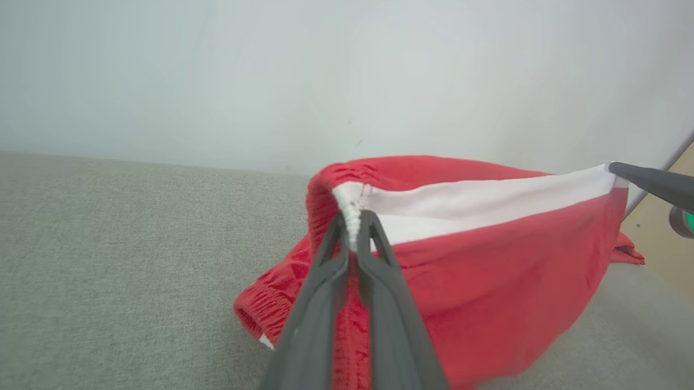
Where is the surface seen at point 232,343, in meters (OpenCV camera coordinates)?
(-0.069, 0.090, 0.176)

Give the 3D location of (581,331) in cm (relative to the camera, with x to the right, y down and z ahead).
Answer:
(24.5, 14.2, 29.4)

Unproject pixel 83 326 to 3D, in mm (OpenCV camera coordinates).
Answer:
(-148, 74, 158)

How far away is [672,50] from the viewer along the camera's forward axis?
0.749 m

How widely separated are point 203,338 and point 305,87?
16.27 inches

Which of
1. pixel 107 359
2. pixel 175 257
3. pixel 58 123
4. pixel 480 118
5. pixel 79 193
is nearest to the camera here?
pixel 107 359

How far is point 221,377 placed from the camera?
15.9 centimetres

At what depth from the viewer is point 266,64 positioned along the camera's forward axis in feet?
1.492

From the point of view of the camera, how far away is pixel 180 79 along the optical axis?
0.421 m

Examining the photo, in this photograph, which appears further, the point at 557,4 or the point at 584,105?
the point at 584,105

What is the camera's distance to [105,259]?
0.652 feet

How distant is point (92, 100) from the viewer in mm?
391

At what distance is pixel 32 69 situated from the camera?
0.351 meters

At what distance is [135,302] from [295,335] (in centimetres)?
17.5

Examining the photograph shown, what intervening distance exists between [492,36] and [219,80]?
0.496 metres

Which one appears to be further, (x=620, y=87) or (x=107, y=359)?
(x=620, y=87)

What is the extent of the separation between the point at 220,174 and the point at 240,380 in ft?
0.790

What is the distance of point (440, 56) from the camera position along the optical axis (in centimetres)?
55.6

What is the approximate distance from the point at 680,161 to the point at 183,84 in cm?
153.8

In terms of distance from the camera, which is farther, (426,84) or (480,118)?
(480,118)

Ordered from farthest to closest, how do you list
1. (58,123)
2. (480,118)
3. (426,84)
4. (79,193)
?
(480,118) > (426,84) > (58,123) > (79,193)

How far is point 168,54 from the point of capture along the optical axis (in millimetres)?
402

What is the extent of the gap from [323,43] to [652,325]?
1.963ft
